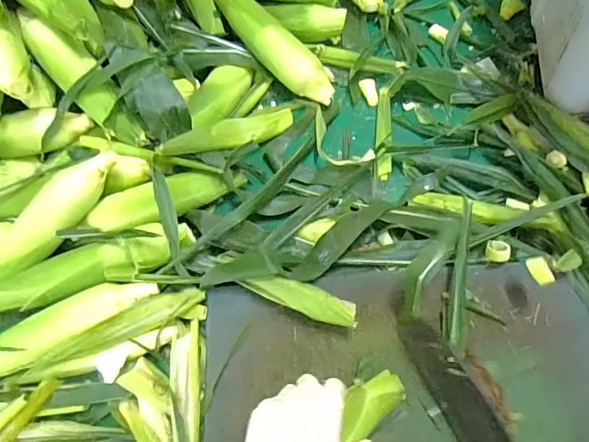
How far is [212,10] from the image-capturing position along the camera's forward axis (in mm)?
657

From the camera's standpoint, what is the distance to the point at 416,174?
0.587m

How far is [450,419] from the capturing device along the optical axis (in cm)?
45.1

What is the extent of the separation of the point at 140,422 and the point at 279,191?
0.993 feet

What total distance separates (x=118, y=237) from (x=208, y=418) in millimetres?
221

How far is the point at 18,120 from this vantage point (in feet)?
1.914

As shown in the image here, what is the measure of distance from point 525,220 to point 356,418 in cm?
29.9

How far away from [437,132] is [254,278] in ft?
1.065

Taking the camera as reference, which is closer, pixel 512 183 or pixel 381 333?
pixel 381 333

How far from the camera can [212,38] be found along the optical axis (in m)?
0.642

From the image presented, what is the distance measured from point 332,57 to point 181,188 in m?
0.308

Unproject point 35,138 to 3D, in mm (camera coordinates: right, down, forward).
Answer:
(-331, -106, 586)

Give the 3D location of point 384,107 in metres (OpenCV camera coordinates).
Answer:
(0.130, -0.164, 0.624)

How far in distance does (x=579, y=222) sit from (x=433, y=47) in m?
0.339

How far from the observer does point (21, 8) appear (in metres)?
0.570

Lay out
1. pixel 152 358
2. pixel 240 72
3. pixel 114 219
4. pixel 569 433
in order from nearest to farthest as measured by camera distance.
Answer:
pixel 569 433
pixel 152 358
pixel 114 219
pixel 240 72

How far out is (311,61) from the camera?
59.7 cm

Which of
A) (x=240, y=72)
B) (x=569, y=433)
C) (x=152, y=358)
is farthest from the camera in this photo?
(x=240, y=72)

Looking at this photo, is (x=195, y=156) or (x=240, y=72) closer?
(x=195, y=156)

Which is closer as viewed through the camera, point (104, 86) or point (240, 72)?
point (104, 86)

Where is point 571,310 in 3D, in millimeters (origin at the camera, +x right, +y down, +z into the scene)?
(312, 101, 486)

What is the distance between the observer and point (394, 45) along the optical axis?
0.680 meters

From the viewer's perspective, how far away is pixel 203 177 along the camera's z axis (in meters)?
0.570
